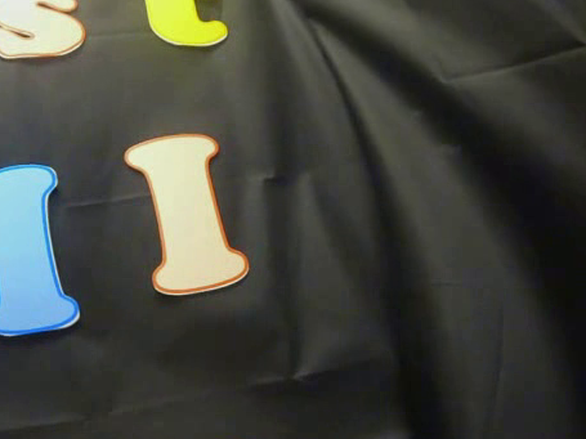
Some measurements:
Estimate the camera's range to the spot at pixel (x=258, y=255). [inches] A rough figure will do. Format: JSON -> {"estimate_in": 28}
What's the depth to the spot at pixel (x=95, y=233), in inches? A rough figure will do. Format: JSON -> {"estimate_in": 23}
How far away from the viewer does the spot at pixel (x=309, y=183) sit, in inches? A rough figure will do. Format: JSON -> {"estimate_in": 31}
